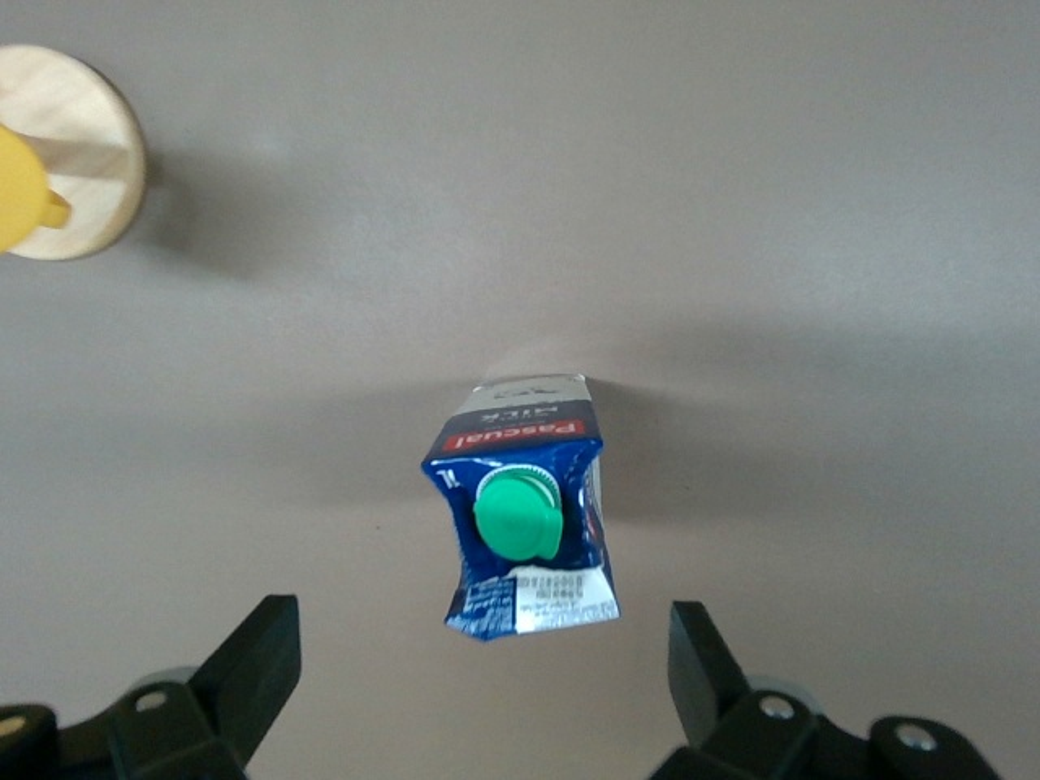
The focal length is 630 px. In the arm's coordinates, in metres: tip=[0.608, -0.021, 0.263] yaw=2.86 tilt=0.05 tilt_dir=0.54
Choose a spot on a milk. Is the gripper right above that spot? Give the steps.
Milk: pixel (524, 507)
Where the gripper would land: (503, 544)
Gap right in the picture ≈ 0.008 m
Gap up in the picture ≈ 0.014 m
Picture right, in the arm's axes = (cos(yaw), sin(yaw)) = (cos(2.86), sin(2.86)) = (-0.961, 0.278)
Picture up, in the arm's axes = (-sin(yaw), cos(yaw)) = (-0.278, -0.961)
Move = gap right × picture right + gap up × picture up = 0.008 × (-0.961, 0.278) + 0.014 × (-0.278, -0.961) = (-0.012, -0.011) m
Goal = tip + move = (0.608, -0.021) + (-0.012, -0.011) = (0.596, -0.032) m
Distance to move = √((-0.012)² + (-0.011)²) = 0.016 m
Lined up (within 0.02 m)? 0.016 < 0.02, so yes
